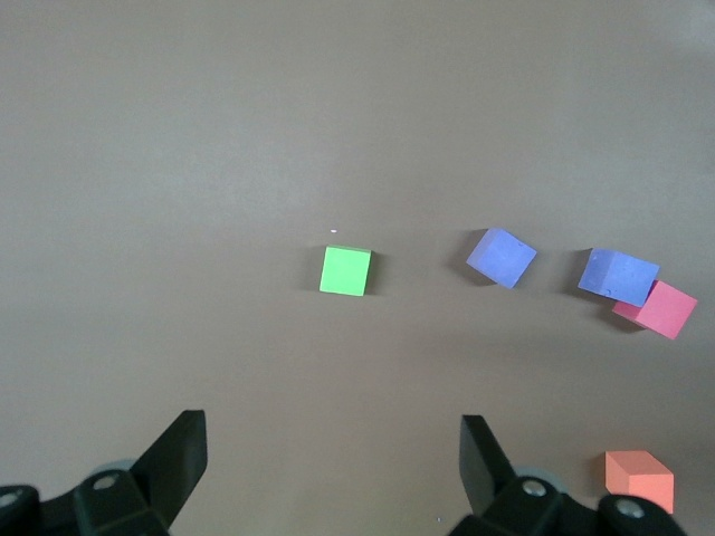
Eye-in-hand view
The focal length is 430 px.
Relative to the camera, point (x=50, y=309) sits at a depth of 66.1 cm.
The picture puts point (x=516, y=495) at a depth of 10.3 cm.
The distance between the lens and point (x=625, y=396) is 64.4 cm.
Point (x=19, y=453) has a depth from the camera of 69.0 cm.
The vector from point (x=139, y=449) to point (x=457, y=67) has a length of 75.2 cm.
